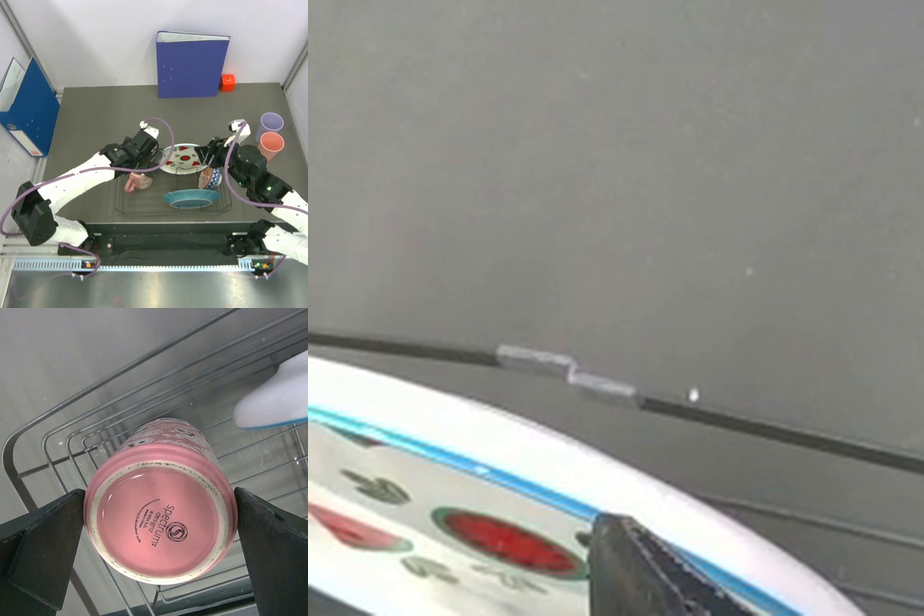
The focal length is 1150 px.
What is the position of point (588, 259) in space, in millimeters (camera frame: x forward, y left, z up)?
(450, 12, 18)

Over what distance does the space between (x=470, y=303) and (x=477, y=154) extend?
73 mm

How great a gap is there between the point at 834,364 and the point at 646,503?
231 millimetres

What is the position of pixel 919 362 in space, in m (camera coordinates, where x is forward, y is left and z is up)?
(0.397, -0.097, -0.019)

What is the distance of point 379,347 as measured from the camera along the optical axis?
0.451 m

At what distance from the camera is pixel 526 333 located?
1.448 ft

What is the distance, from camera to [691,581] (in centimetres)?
11.8

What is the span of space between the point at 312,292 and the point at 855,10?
244 mm

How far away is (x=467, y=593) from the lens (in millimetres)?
339

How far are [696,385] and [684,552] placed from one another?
9.22 inches

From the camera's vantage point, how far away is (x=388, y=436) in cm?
18.2

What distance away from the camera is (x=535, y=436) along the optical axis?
0.604 feet

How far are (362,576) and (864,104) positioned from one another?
0.832ft

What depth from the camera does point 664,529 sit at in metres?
0.182

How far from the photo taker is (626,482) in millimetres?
185

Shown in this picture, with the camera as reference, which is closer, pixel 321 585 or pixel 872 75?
pixel 321 585

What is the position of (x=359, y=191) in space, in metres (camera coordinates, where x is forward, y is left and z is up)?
(0.497, 0.113, 0.051)

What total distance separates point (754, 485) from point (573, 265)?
115mm

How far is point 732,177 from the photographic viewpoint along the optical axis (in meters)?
0.451
